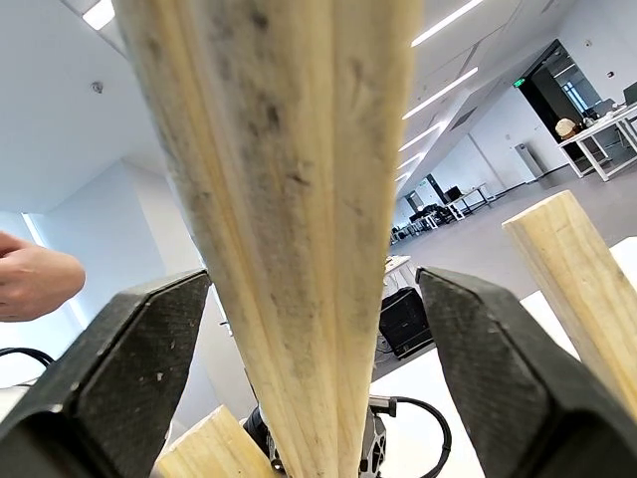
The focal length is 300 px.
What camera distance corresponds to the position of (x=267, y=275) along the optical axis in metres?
0.069

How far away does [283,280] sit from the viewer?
0.069 m

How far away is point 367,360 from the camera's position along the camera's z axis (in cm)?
8.7

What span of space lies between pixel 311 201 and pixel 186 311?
0.051 meters

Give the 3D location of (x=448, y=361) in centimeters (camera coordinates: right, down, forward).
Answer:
(3.5, 2.7, 8.0)

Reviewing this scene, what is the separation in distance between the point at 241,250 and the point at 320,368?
0.042 metres

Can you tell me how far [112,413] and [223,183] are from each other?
0.047 meters

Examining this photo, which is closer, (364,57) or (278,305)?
(364,57)

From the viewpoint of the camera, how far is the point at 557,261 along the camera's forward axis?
6.17 inches

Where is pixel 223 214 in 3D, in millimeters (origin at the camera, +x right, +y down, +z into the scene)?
(-18, -9, 61)

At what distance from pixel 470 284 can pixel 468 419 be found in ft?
0.104

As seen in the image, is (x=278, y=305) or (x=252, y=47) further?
(x=278, y=305)

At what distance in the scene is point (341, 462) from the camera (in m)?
0.111

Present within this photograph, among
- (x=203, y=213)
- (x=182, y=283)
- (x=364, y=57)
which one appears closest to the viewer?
(x=364, y=57)

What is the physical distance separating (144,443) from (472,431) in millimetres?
72

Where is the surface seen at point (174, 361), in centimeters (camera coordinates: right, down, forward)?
(-3.5, 2.6, 7.6)

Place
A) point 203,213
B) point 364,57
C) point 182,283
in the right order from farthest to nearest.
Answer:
point 182,283
point 203,213
point 364,57

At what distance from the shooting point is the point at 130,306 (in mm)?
67

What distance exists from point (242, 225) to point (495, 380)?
5.9cm

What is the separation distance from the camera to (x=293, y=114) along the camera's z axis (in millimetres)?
46

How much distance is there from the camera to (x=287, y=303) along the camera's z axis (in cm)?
7.3

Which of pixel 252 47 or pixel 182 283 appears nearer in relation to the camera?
pixel 252 47

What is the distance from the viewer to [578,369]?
51 millimetres
